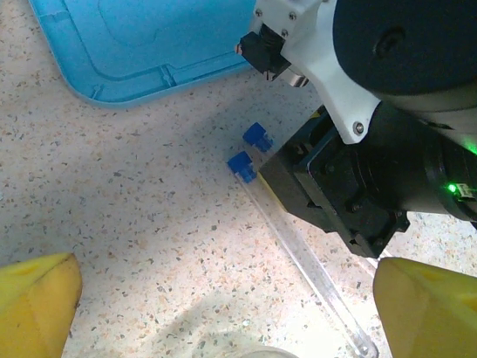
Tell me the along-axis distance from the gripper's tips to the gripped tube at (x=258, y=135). The gripped tube at (x=258, y=135): 16.3 centimetres.
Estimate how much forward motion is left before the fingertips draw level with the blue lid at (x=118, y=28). Estimated 20.3 centimetres.
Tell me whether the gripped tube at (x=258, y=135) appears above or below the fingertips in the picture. In the picture, the gripped tube at (x=258, y=135) is above the fingertips.
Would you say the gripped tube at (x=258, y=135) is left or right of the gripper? right
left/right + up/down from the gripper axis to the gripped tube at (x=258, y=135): It's 2.3 centimetres right and 3.3 centimetres down in the gripper's frame.
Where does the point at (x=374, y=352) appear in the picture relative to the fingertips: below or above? In the picture, the point at (x=374, y=352) is below the fingertips.
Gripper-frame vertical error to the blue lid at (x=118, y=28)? For the arm to point straight at the blue lid at (x=118, y=28), its up/down shift in the gripper's own frame is 3.8 centimetres up.
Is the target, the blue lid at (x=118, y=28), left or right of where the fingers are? That's left.
